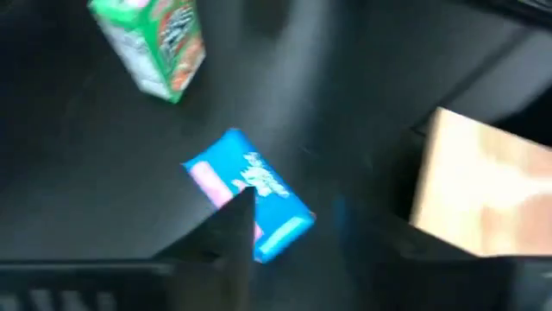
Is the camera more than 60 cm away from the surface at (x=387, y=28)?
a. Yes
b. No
b. No

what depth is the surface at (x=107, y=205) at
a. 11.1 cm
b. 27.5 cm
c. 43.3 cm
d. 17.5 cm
b. 27.5 cm

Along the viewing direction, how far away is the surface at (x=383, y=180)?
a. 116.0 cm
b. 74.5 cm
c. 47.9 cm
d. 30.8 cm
d. 30.8 cm

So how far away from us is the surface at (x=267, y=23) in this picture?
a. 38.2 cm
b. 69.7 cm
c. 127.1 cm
a. 38.2 cm

